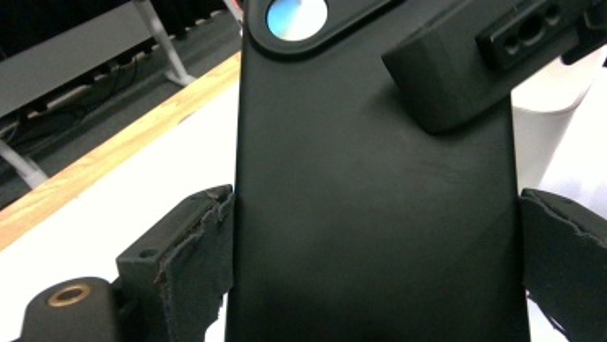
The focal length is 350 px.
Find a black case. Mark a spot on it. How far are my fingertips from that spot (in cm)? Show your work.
Where the fingertips would meet: at (371, 219), depth ≈ 11.4 cm
Black case: at (378, 300), depth ≈ 8.6 cm
Forward = object depth - fingertip depth = 8.6 - 11.4 = -2.8 cm
Right of the fingertips ≈ -0.1 cm
Down from the fingertips ≈ 1.8 cm
Straight-line distance = √(forward² + right² + down²) = √((-2.8)² + (-0.1)² + 1.8²) = 3.3 cm
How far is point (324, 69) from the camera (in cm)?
9.3
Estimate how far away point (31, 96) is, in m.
1.326
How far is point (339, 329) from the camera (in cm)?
8.6
